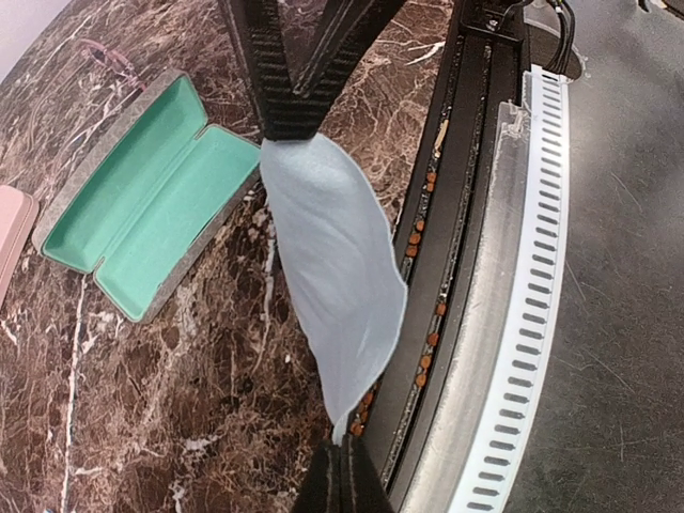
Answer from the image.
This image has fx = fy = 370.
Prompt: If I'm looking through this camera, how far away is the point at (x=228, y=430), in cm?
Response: Somewhere near 22.0cm.

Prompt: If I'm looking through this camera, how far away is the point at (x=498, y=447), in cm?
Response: Somewhere near 19.7cm.

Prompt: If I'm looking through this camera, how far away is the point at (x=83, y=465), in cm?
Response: Somewhere near 21.5cm.

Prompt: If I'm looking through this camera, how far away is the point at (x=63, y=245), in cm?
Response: Somewhere near 21.3cm.

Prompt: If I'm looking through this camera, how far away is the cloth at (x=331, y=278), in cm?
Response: Somewhere near 10.9cm.

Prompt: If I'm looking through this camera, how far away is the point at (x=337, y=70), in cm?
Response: Somewhere near 10.1cm.

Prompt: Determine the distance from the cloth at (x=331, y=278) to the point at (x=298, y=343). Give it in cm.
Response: That's roughly 13.7cm.

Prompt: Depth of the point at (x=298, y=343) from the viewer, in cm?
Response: The point at (x=298, y=343) sits about 23.5cm away.

